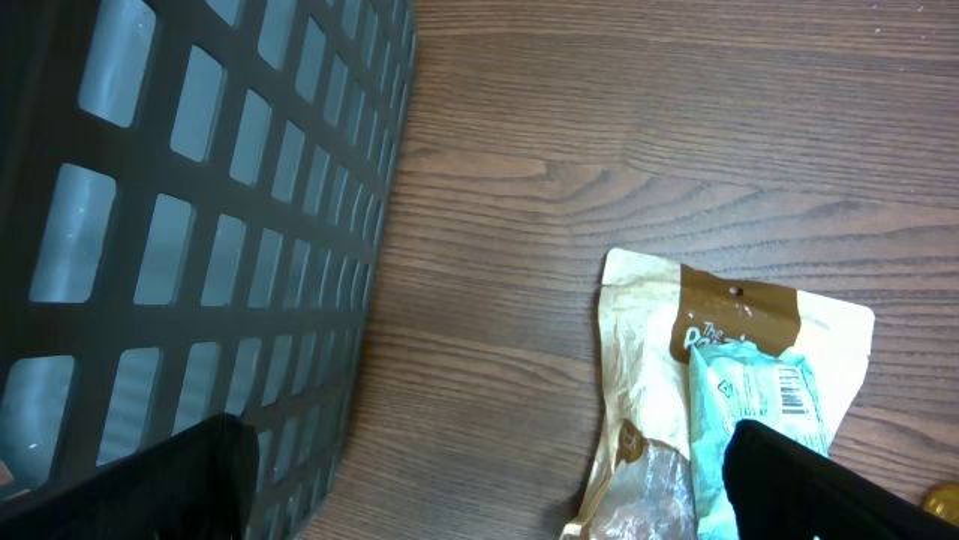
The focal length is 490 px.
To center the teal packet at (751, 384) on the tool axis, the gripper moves 13.8 cm to the right and 8.8 cm down.
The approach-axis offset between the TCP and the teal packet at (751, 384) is 12.5 cm.
